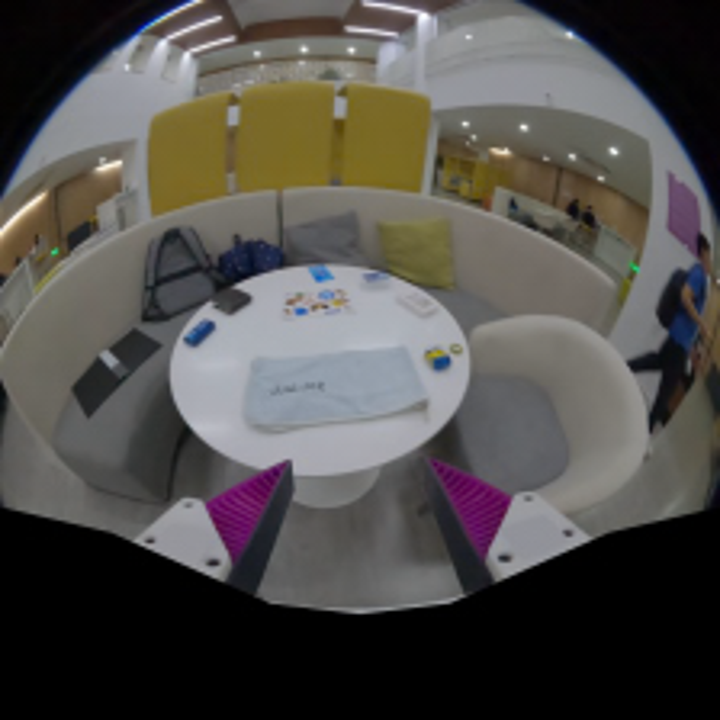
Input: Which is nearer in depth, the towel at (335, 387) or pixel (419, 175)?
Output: The towel at (335, 387).
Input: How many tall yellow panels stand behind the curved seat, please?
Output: There are three tall yellow panels.
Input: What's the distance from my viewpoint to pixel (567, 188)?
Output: 199.0 inches.
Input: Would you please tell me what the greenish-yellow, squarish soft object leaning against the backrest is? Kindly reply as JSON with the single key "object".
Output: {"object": "cushion"}
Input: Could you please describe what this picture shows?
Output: A gripper with two magenta-ridged fingers faces a round white table with a light blue cloth and several small items on it, surrounded by a curved cushioned bench and a chair in a large indoor seating area.
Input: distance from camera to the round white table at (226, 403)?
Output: 21.4 inches.
